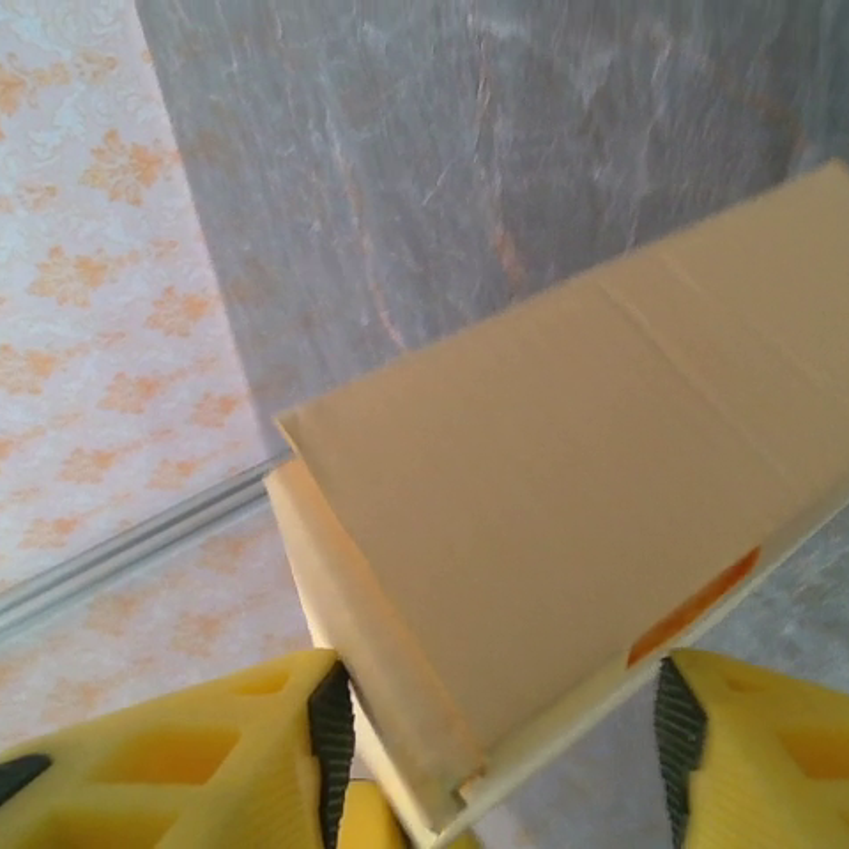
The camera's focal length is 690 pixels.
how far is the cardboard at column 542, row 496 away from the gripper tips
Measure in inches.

1.2 inches, roughly.

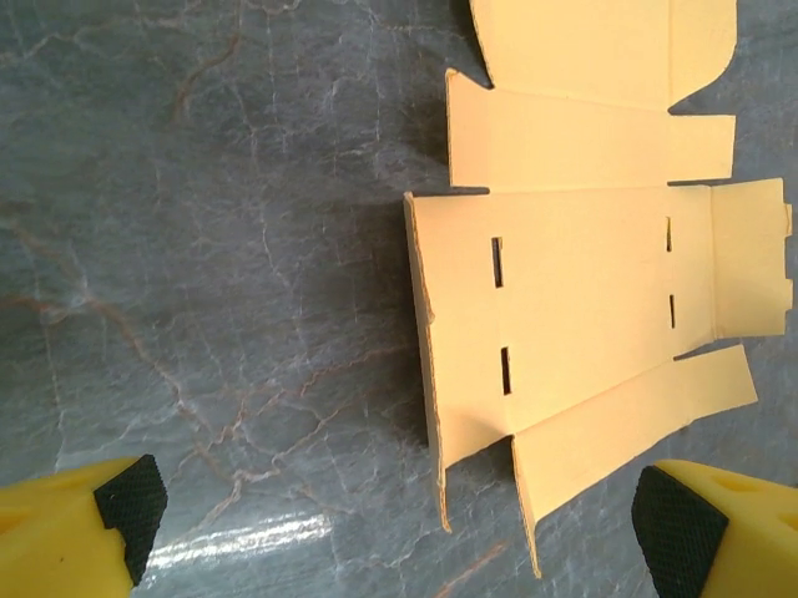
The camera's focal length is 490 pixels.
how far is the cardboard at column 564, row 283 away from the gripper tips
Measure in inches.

6.1 inches, roughly.

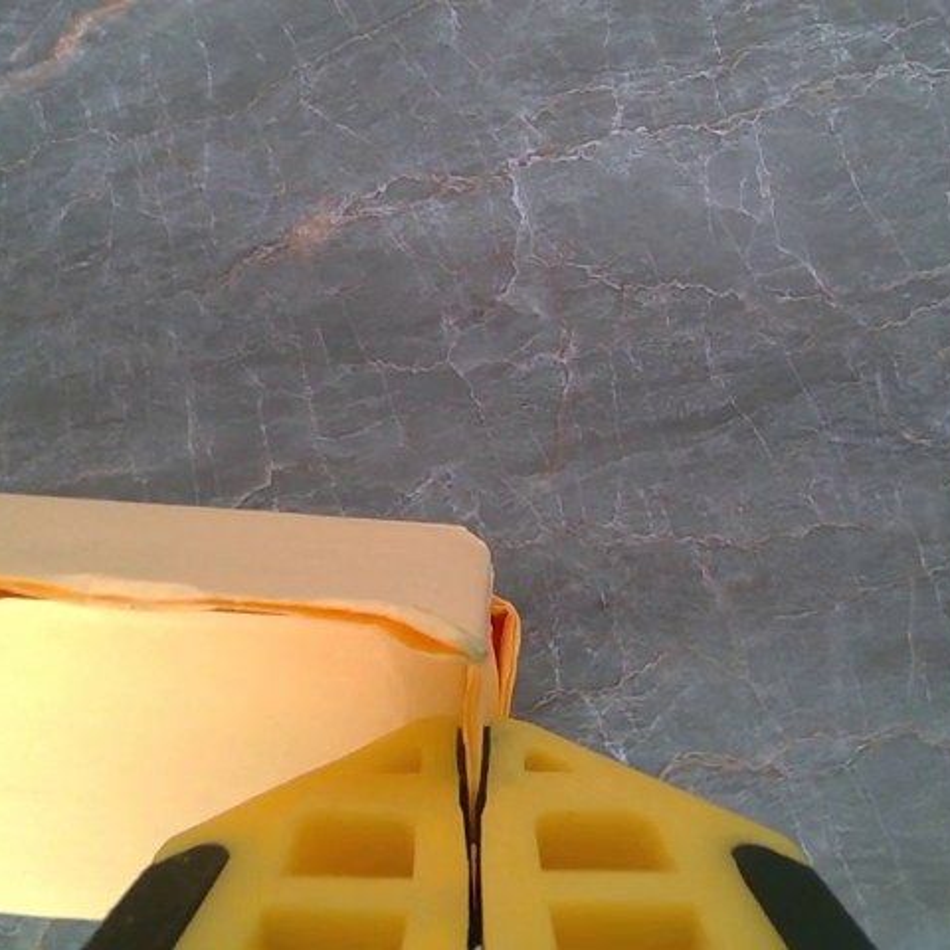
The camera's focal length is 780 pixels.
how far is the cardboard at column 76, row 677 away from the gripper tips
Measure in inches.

2.1 inches, roughly.

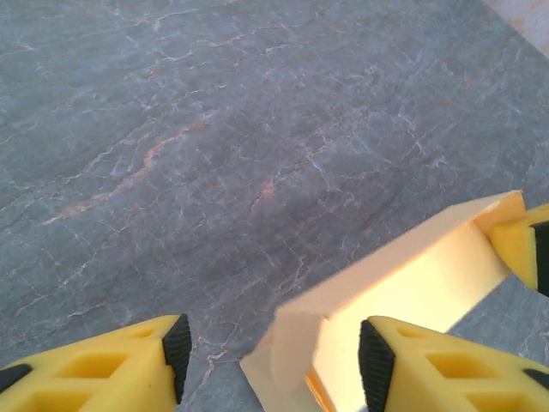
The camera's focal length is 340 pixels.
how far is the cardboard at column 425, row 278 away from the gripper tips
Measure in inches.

4.5 inches, roughly.

